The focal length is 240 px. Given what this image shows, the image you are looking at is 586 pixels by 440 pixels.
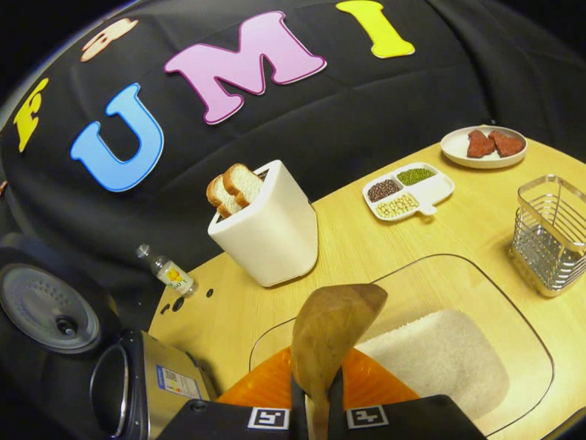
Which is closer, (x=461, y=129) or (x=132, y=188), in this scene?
(x=461, y=129)

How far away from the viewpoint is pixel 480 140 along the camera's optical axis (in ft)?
1.243

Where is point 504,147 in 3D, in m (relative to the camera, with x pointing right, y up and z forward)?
(0.417, 0.184, 0.315)

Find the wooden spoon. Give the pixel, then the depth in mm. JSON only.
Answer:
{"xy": [332, 331], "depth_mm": 82}

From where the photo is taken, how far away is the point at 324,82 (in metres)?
0.532

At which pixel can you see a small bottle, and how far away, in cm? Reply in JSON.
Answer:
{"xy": [168, 272], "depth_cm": 51.6}

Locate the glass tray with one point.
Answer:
(491, 286)

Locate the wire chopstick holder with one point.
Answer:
[557,235]

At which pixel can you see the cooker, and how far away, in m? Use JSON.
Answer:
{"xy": [154, 391], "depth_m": 0.146}

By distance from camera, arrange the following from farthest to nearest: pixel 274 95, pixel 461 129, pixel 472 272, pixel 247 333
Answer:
pixel 274 95 > pixel 461 129 > pixel 247 333 > pixel 472 272

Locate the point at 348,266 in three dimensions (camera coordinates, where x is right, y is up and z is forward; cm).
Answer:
(8.6, -8.2, 35.9)

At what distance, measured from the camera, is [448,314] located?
0.186m

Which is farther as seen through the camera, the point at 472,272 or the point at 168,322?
the point at 168,322

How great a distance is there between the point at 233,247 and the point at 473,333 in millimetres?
342

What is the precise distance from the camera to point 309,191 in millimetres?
675

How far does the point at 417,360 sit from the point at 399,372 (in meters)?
0.022

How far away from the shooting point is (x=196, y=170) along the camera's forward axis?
60.7 cm

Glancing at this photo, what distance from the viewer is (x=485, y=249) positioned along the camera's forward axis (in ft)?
0.762

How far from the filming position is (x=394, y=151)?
64.0 cm

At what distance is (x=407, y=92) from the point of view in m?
0.553

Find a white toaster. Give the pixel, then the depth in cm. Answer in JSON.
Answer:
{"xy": [273, 228], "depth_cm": 34.1}

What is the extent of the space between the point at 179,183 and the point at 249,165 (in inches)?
8.20

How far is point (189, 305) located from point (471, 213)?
2.157 ft
